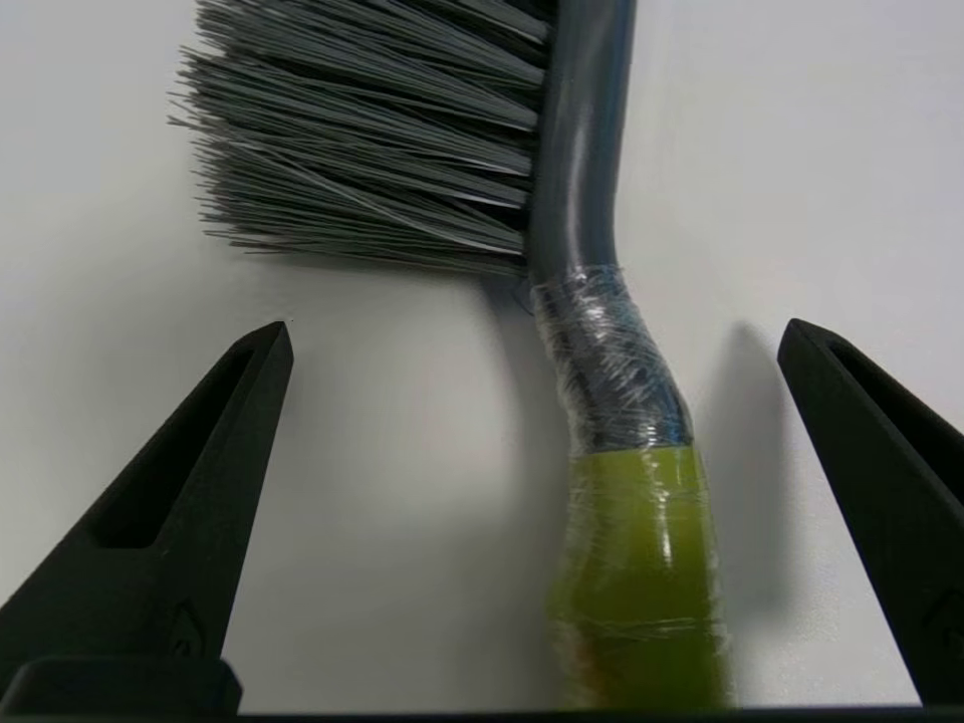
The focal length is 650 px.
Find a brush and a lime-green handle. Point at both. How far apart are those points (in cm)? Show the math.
Brush: pixel (408, 122), depth ≈ 10.9 cm
Lime-green handle: pixel (635, 614), depth ≈ 9.5 cm
Offset in the image plane ≈ 8.5 cm
Depth offset = 10.9 - 9.5 = 1.4 cm
Straight-line distance = √(offset in the image plane² + depth offset²) = √(8.5² + 1.4²) = 8.6 cm
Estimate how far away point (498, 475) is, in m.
0.130
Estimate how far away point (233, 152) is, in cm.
10.9
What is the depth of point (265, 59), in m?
0.108
